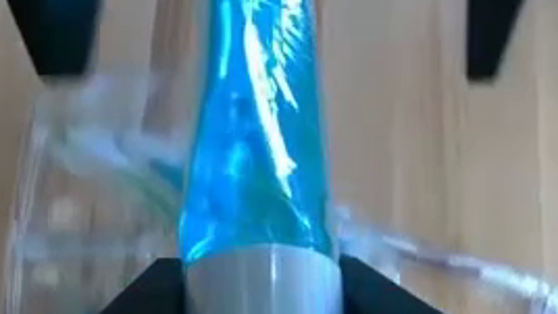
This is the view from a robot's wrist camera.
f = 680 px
1. Point (x=269, y=57) — depth?
A: 152 mm
B: 311 mm
C: 218 mm
D: 106 mm
D: 106 mm
2. Please determine whether the teal toothpaste tube near (x=250, y=84) is closer to the camera than point (x=521, y=123).
A: Yes
B: No
A: Yes
3. Is it point (x=332, y=285) or point (x=359, y=208) that's farther from the camera?
A: point (x=359, y=208)
B: point (x=332, y=285)
A: point (x=359, y=208)
4. please estimate depth for point (x=361, y=288)
A: 93 mm
B: 188 mm
A: 93 mm
5. How long would a straight line from point (x=521, y=123) to the teal toothpaste tube near (x=250, y=84) be?
A: 2071 mm
B: 321 mm
C: 598 mm
D: 1112 mm
B: 321 mm
6. quick q: point (x=123, y=113) under 130 mm from the cam?
A: Yes
B: No
B: No
7. Tell me the distance from the viewpoint to point (x=71, y=246).
A: 288 mm
B: 433 mm
C: 651 mm
A: 288 mm
